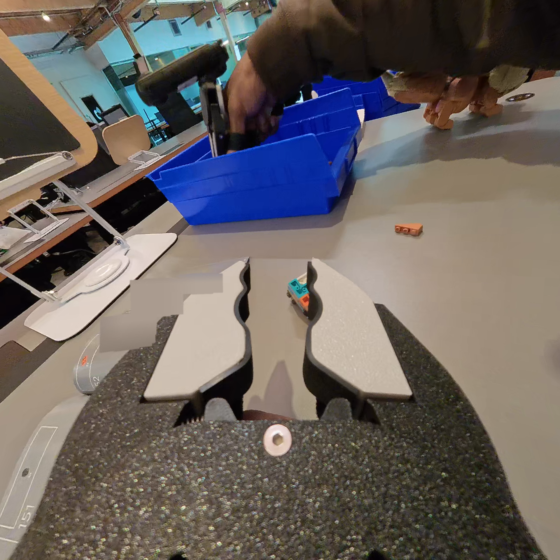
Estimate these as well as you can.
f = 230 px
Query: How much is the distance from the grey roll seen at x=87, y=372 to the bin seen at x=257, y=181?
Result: 274 millimeters
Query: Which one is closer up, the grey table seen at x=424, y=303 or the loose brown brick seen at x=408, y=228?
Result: the grey table
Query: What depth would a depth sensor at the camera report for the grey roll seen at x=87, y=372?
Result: 204 millimeters
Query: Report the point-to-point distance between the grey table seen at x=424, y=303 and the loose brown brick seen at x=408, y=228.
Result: 91 millimeters
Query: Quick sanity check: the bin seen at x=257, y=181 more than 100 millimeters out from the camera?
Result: yes
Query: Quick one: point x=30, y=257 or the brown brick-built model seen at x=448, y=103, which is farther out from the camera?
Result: point x=30, y=257
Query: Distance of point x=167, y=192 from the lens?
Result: 384 millimeters
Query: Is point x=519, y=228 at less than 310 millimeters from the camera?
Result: yes
